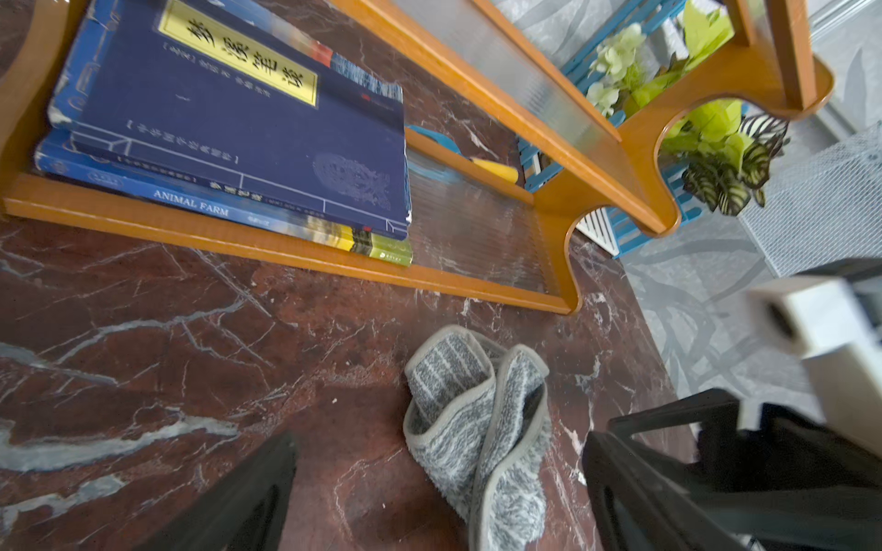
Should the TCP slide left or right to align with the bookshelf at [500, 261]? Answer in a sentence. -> From the hand's current position, the bookshelf at [500, 261] is to the right.
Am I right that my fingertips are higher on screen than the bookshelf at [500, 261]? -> No.
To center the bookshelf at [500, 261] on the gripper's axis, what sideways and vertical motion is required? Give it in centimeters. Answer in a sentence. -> The alignment correction needed for the bookshelf at [500, 261] in the gripper's frame is 8.0 centimeters to the right and 7.8 centimeters down.
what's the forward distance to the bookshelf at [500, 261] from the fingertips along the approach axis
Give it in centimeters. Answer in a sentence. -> Ignoring sideways offset, the bookshelf at [500, 261] is ahead of the fingertips along the tool axis by 30.1 centimeters.
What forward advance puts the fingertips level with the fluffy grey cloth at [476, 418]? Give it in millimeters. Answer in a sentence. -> The axial distance from the jaws to the fluffy grey cloth at [476, 418] is 88 millimeters.
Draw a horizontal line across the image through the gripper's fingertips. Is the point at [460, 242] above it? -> Yes.
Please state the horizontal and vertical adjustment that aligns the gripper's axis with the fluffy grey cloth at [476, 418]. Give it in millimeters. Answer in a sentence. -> In the tool frame, pointing the fingers straight at the fluffy grey cloth at [476, 418] calls for a shift of 26 millimeters to the right and 93 millimeters down.
